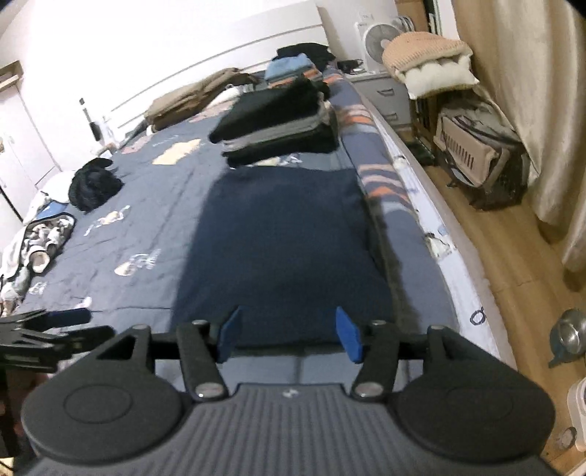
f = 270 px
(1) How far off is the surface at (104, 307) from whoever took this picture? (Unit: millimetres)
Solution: 395mm
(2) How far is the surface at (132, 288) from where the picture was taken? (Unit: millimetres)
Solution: 405mm
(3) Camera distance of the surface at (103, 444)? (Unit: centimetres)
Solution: 3cm
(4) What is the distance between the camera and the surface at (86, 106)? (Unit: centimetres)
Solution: 162cm
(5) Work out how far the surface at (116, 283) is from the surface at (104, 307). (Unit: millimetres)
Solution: 55mm
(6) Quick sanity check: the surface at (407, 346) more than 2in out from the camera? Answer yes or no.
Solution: yes
